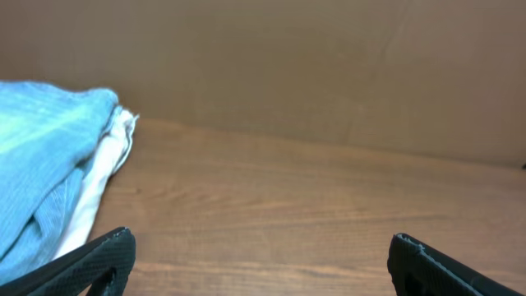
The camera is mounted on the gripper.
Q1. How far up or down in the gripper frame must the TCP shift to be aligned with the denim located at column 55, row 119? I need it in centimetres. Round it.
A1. You'd move 5 centimetres down.

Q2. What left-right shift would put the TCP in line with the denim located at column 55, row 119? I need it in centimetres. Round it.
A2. Maybe 29 centimetres left.

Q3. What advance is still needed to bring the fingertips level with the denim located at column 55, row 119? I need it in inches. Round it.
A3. It's 11 inches.

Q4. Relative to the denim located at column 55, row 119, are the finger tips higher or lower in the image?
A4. The finger tips are lower in the image.

